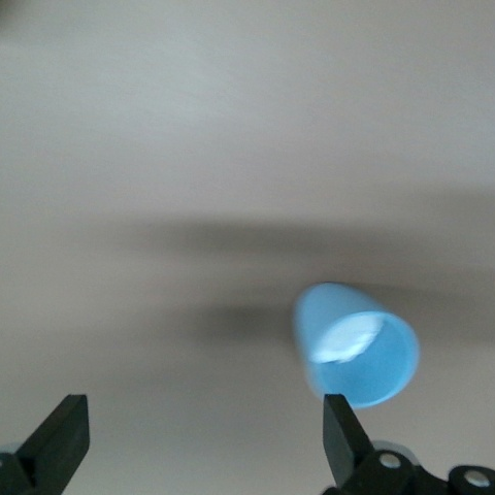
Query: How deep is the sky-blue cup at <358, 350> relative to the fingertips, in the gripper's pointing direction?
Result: 18.2 cm
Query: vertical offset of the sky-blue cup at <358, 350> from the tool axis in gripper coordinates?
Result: Down: 4.0 cm
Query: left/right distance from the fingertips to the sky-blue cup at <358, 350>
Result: Right: 12.0 cm
